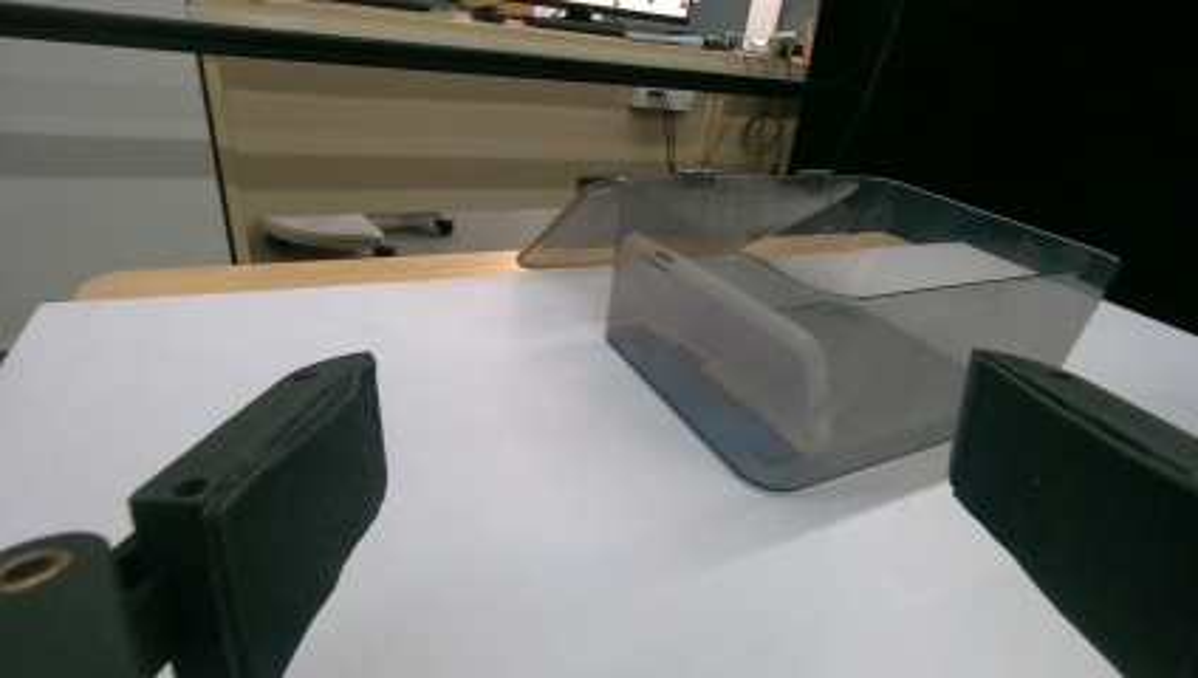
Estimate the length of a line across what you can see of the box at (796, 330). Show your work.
Physical size ≈ 25.2 cm
Edges: (612, 313), (1064, 356)
Size in the image = √((1064 − 612)² + (356 − 313)²) = 454 px
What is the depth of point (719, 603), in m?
0.217
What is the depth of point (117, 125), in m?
1.098
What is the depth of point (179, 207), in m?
1.203
